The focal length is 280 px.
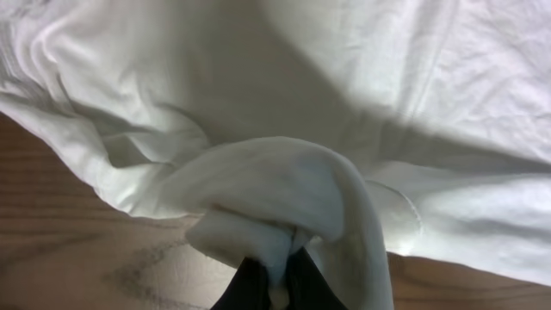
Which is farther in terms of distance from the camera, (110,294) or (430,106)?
(430,106)

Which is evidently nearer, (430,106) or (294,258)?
(294,258)

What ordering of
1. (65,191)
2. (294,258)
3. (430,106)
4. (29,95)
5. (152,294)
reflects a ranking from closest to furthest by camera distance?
1. (294,258)
2. (29,95)
3. (65,191)
4. (152,294)
5. (430,106)

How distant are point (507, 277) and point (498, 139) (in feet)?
0.468

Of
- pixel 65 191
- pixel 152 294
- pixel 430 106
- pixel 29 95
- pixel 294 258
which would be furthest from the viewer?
pixel 430 106

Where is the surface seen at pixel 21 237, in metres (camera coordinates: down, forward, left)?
(0.050, 0.171, 0.157)

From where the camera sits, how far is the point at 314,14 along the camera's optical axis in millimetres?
189

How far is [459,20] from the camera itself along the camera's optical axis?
0.215 meters

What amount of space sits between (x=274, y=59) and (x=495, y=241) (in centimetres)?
25.9

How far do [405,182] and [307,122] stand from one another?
3.83 inches

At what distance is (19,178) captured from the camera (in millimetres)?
165

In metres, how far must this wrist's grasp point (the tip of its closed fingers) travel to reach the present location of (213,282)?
0.132

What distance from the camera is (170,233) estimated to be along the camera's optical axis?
0.191m

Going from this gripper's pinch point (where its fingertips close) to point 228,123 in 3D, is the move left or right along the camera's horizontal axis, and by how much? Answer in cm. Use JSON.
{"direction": "left", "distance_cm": 3.2}

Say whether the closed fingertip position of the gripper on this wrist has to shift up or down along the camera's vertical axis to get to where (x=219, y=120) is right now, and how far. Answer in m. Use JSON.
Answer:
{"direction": "up", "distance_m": 0.057}

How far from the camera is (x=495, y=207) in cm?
24.8

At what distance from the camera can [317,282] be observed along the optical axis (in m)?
0.067

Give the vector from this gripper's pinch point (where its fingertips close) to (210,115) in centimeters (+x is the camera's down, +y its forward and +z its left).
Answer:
(-6.0, 9.1, 4.3)

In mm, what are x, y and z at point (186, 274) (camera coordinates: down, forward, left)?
(85, 198, 65)

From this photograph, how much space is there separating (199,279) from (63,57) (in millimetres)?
165

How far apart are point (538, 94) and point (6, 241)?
41.1cm

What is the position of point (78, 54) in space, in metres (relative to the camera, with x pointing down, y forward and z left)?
(-0.058, 0.159, 0.114)

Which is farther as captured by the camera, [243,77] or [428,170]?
[428,170]

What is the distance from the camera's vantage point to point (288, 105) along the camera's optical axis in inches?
7.86

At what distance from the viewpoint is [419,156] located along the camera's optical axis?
230 millimetres

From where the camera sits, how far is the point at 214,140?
0.187m

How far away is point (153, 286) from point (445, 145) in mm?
252
